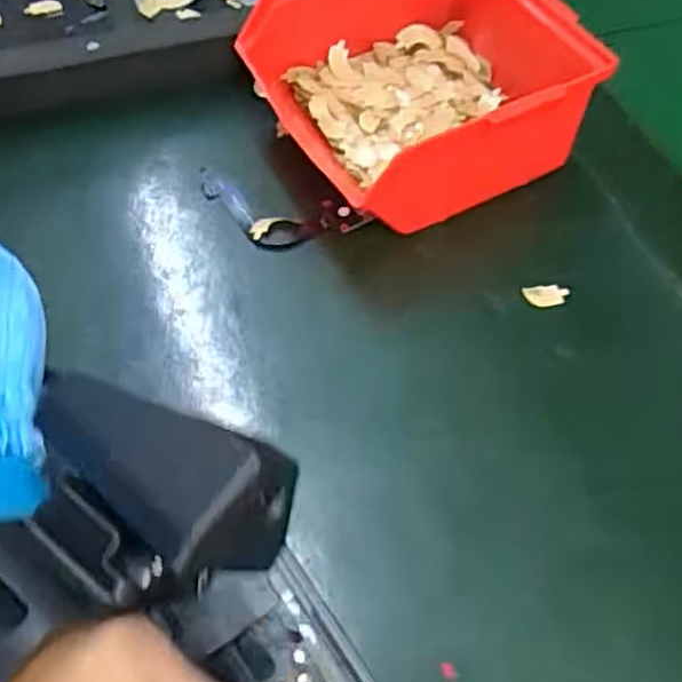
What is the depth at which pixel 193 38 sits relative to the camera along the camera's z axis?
15.19 inches

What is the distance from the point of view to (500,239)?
36.2 cm

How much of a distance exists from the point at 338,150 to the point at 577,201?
11.6cm

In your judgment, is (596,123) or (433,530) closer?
(433,530)

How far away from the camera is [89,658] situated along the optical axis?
17.1 centimetres

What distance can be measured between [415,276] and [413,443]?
7.8 cm

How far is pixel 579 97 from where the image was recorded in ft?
1.090

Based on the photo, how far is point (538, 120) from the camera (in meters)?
0.324

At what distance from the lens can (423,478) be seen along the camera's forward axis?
303mm

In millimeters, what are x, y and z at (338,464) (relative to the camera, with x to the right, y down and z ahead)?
(-1, 45, 302)

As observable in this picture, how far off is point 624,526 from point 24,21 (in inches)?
15.15

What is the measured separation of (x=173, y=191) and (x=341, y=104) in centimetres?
9.4

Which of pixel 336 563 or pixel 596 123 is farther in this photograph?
pixel 596 123

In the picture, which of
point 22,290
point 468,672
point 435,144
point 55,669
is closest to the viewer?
point 55,669

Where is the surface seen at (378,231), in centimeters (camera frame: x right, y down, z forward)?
(1.7, -5.1, 36.1)

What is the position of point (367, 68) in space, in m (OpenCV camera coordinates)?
(0.014, -0.140, 0.395)

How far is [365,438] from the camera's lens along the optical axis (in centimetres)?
30.9

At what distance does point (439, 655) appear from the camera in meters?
0.272

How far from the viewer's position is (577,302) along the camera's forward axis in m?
0.347

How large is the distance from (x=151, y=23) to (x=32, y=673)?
0.337 meters

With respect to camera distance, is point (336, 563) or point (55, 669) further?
point (336, 563)

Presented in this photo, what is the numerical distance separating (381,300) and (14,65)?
0.211 m

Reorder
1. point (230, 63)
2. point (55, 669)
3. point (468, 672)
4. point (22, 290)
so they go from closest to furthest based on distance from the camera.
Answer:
point (55, 669) → point (22, 290) → point (468, 672) → point (230, 63)
